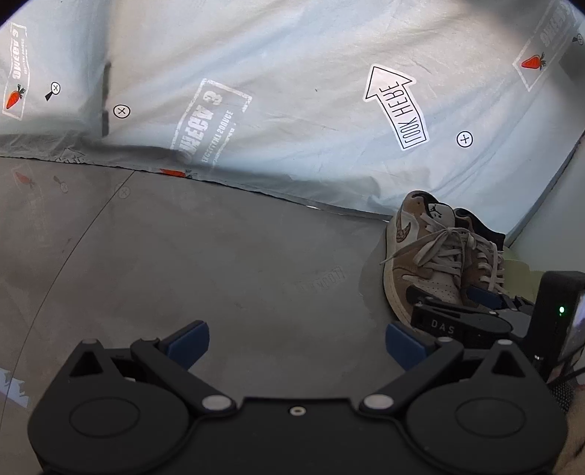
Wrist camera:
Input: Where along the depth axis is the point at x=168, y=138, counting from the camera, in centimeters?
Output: It's about 38.2 centimeters away.
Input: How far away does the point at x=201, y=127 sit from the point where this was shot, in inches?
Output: Somewhere near 14.7 inches.
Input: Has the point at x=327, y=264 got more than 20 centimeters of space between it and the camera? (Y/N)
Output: Y
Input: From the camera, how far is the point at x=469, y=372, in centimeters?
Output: Looks like 7.6 centimeters.
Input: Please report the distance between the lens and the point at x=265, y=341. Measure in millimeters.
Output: Maybe 233 millimeters.
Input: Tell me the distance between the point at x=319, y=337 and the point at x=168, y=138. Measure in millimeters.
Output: My estimate is 359 millimeters.
